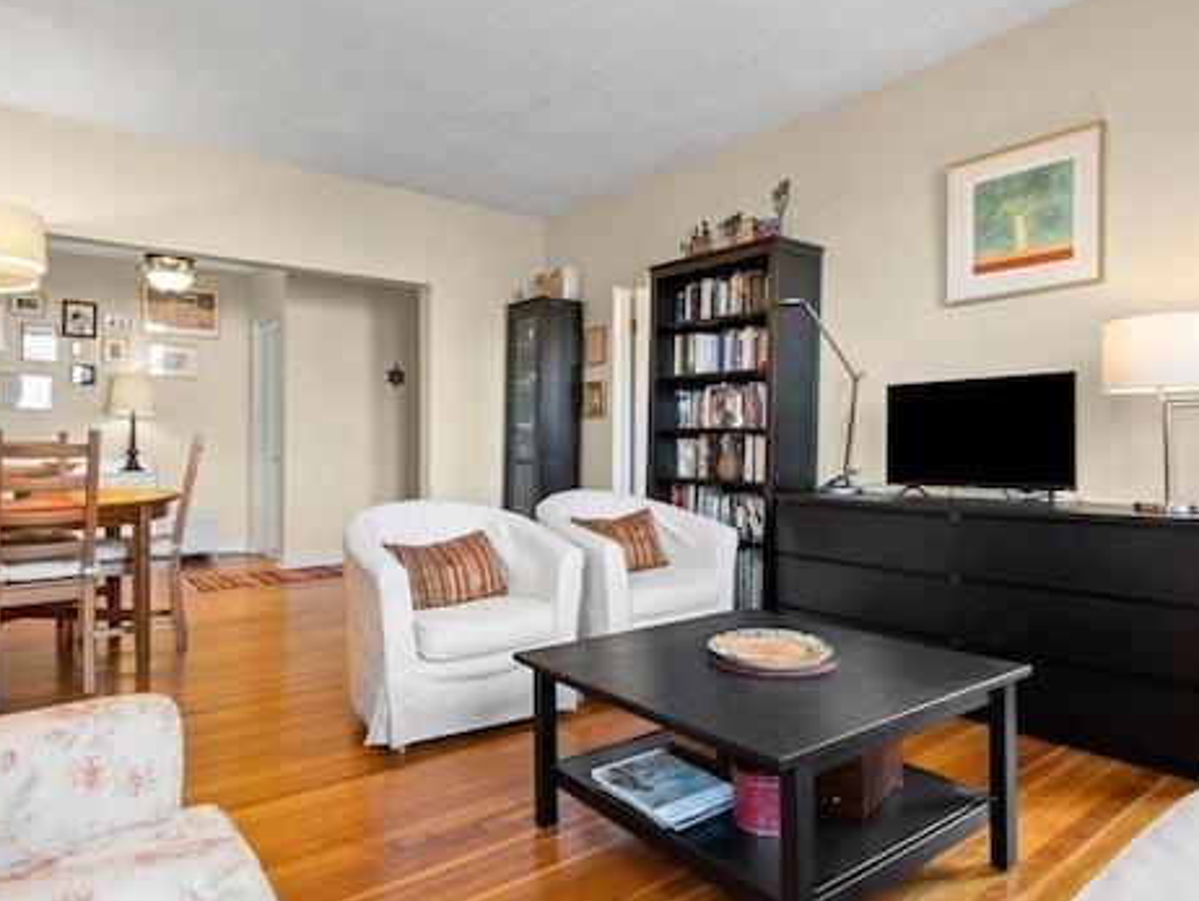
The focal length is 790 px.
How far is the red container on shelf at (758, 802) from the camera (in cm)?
179.8
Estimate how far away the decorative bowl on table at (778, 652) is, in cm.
200.4
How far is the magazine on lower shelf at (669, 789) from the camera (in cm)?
196.1
